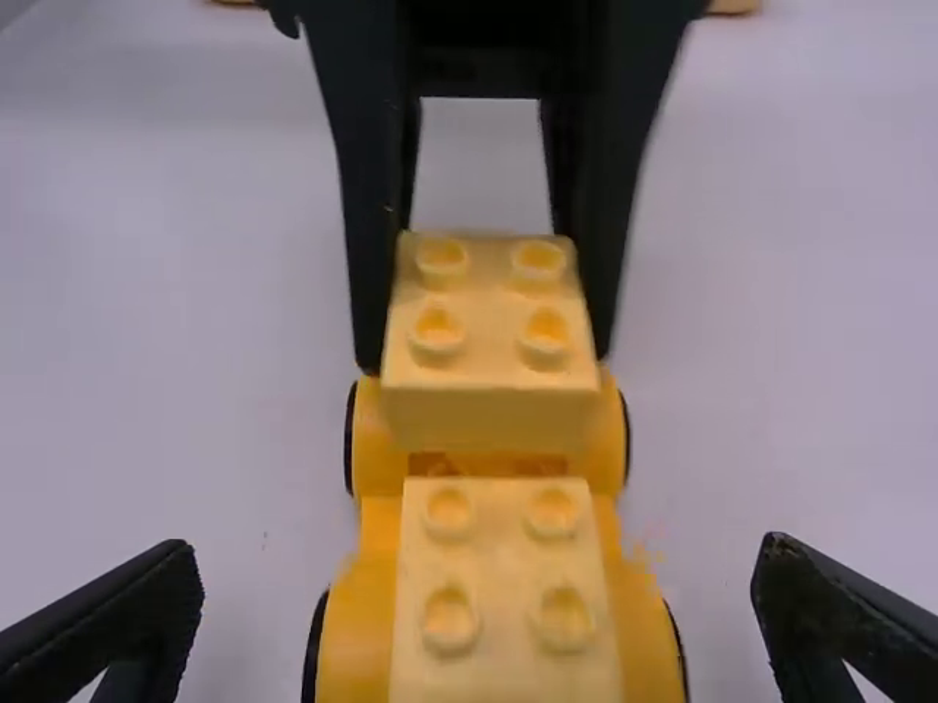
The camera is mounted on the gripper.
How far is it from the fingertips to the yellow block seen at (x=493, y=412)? 2.8 centimetres
